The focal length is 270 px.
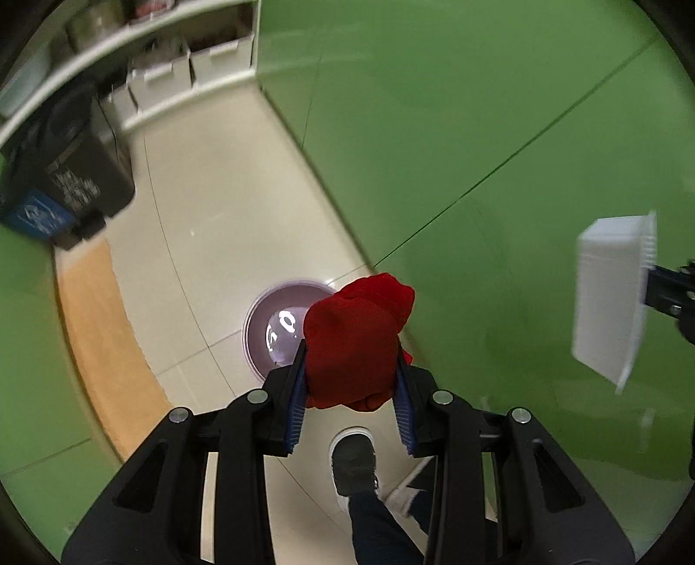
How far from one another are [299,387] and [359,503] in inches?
24.95

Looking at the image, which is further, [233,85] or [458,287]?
[233,85]

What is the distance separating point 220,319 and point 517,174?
653 millimetres

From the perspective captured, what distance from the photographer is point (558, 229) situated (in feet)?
0.675

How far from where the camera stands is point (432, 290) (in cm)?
48.0

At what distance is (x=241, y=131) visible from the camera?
716 mm

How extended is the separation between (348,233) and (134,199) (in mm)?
676

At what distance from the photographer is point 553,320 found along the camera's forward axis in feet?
0.838

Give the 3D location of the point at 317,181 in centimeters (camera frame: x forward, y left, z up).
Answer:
(73.5, 8.5, 29.0)

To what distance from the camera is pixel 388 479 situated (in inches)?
23.78

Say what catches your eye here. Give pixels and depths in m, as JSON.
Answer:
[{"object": "crumpled red wad", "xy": [356, 343], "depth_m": 0.095}]

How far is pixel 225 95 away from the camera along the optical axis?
716 mm

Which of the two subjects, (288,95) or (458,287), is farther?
(288,95)

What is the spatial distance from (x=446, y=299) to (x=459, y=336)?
80mm

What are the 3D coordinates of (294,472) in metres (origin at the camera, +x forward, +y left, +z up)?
(0.559, 0.137, -0.498)

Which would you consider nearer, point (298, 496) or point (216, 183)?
point (298, 496)

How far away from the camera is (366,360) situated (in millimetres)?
96

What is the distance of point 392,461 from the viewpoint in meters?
0.619
